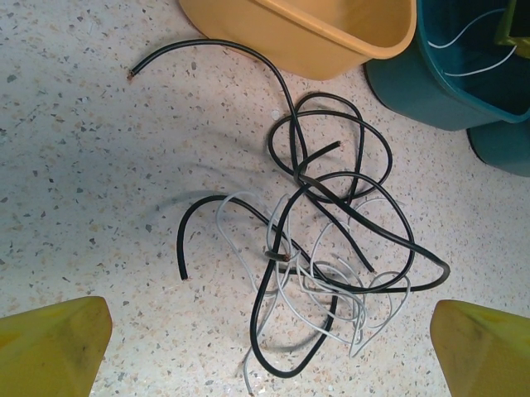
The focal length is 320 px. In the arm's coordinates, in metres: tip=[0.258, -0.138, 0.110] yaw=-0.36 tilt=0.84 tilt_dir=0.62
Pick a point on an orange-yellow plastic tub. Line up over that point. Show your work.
Orange-yellow plastic tub: pixel (315, 39)
Going straight down, the gripper lands at: (174, 290)
Offset right in the image ~ 0.056 m
Offset up in the image ~ 0.140 m
Image right, in the arm's axes = (cos(yaw), sin(yaw)) = (cos(-0.36), sin(-0.36)) = (0.936, -0.352)
Image up, in the arm's axes = (-sin(yaw), cos(yaw)) = (0.352, 0.936)
Move = offset right * image right + offset up * image up = 0.056 * (0.936, -0.352) + 0.140 * (0.352, 0.936) = (0.102, 0.111) m
New position = tip + move = (0.258, -0.138) + (0.102, 0.111) = (0.360, -0.027) m
Length of the move = sqrt(0.102**2 + 0.111**2) = 0.151 m
Already lined up (within 0.02 m)? 0.151 >= 0.02, so no
